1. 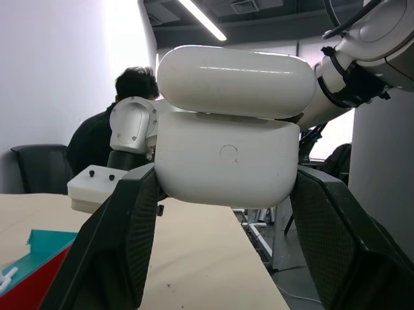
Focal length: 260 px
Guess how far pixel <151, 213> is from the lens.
approx. 3.3 in
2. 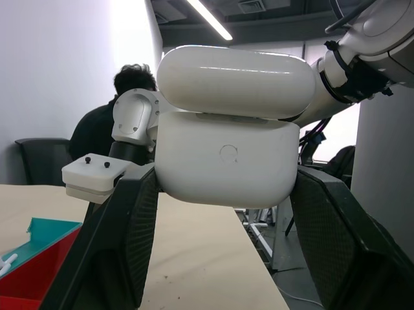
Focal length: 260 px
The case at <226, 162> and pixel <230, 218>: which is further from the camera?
pixel <230, 218>
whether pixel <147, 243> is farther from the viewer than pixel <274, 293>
no
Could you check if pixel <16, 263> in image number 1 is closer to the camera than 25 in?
yes
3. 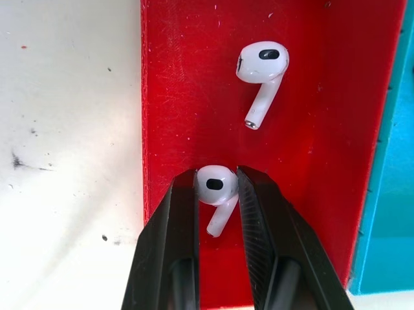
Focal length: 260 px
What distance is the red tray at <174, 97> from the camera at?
approx. 4.0 in
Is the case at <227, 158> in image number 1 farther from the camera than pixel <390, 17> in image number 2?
no
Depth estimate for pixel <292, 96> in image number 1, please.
approx. 3.1 in
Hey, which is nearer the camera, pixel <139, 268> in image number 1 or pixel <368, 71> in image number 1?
pixel <139, 268> in image number 1
